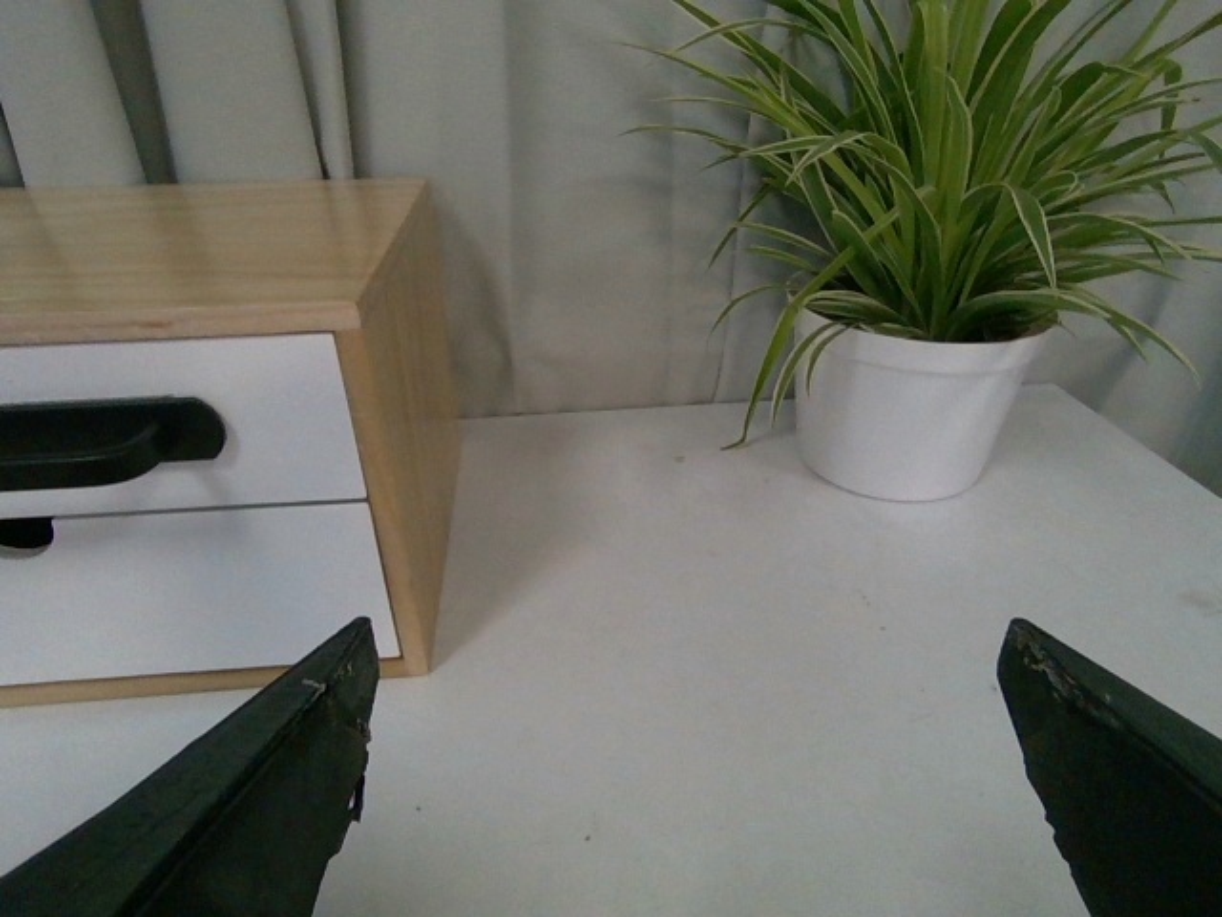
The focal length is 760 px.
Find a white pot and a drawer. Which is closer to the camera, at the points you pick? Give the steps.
White pot: at (919, 411), depth ≈ 50.5 cm
Drawer: at (287, 411), depth ≈ 31.9 cm
Comparison: 31.9 < 50.5
Answer: drawer
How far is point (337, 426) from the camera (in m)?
0.324
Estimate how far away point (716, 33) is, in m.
0.488
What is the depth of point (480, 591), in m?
0.475
